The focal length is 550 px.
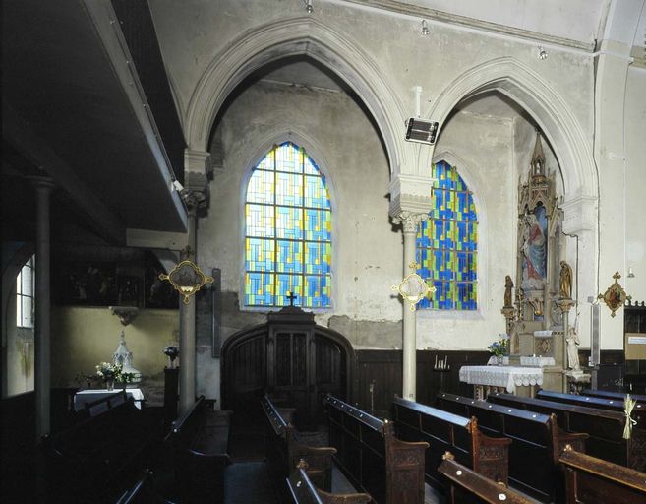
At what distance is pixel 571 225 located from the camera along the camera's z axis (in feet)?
36.4

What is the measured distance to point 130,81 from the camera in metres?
3.75

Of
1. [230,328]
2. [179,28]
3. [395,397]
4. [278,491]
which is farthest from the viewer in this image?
[230,328]

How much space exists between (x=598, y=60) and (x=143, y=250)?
979cm

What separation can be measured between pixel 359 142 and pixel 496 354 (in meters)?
5.57

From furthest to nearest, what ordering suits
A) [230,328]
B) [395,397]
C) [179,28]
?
1. [230,328]
2. [179,28]
3. [395,397]

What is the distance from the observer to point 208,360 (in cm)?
1059

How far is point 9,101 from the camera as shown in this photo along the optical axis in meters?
3.89

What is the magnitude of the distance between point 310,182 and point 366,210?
139 centimetres

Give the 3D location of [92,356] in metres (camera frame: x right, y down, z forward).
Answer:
(-4.25, 1.94, 10.20)

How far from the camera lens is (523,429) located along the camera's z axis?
5.52 metres

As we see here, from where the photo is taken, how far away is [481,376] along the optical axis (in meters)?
10.9

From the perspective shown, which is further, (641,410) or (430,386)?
(430,386)

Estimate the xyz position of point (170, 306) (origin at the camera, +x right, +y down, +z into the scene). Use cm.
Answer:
(-290, 104, 1049)

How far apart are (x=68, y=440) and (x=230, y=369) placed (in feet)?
20.3

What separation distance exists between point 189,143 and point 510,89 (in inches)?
255

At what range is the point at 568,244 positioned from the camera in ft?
37.7

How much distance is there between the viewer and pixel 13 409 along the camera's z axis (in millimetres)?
8906

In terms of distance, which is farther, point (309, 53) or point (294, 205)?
point (294, 205)

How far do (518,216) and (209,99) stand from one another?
25.8 ft

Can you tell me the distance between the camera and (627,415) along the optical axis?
496cm

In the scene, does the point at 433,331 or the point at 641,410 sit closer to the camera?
the point at 641,410

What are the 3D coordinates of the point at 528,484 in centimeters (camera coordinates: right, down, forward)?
(205, 232, 550)
